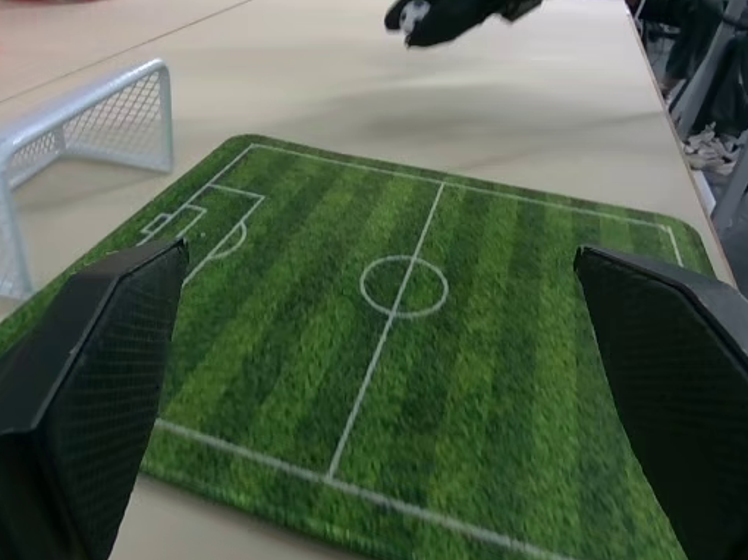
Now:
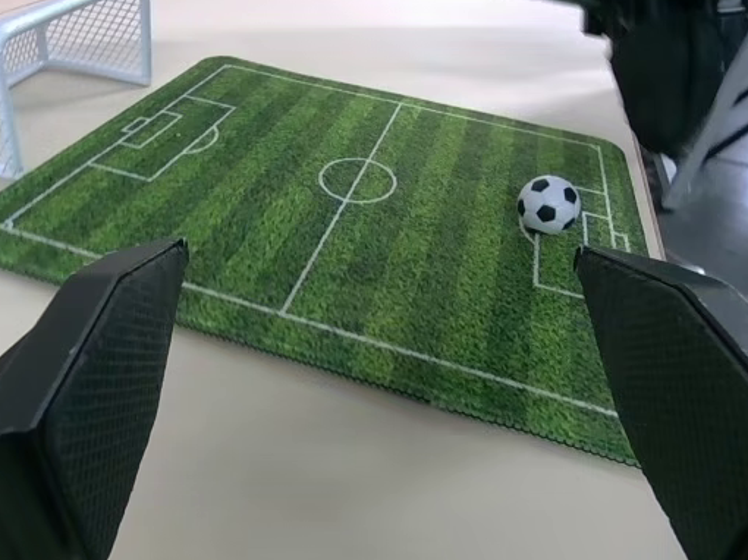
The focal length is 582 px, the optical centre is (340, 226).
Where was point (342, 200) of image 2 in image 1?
[388, 313]
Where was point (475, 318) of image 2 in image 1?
[560, 478]
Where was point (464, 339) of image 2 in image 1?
[550, 510]
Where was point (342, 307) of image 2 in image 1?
[399, 467]
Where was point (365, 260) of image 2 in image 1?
[421, 397]
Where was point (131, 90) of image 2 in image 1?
[152, 179]
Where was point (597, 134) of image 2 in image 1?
[665, 211]
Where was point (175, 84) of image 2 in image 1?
[198, 170]
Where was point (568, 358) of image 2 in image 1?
hidden
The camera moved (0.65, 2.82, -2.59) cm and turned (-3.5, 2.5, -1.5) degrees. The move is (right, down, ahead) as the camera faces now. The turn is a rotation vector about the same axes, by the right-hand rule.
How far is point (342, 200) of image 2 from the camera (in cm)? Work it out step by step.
In image 1: (388, 313)
Lens distortion: small
Without the rotation = (388, 313) rotated by (3.5, -2.5, 1.5) degrees = (360, 278)
Disparity in y = 278 - 200 = 78 px
Pixels from centre = 278 - 226 = 52 px
Depth = (focal length * move down - pixels from centre * move ahead) / disparity = (582 * 2.82 - 52 * (-2.59)) / 78 = (1641.24 - (-134.68)) / 78 = 1775.92 / 78 = 22.8 cm
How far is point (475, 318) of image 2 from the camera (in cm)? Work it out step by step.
In image 1: (560, 478)
Lens distortion: small
Without the rotation = (560, 478) rotated by (3.5, -2.5, 1.5) degrees = (521, 439)
Disparity in y = 439 - 318 = 121 px
Pixels from centre = 439 - 226 = 213 px
Depth = (focal length * move down - pixels from centre * move ahead) / disparity = (582 * 2.82 - 213 * (-2.59)) / 121 = (1641.24 - (-551.67)) / 121 = 2192.91 / 121 = 18.1 cm
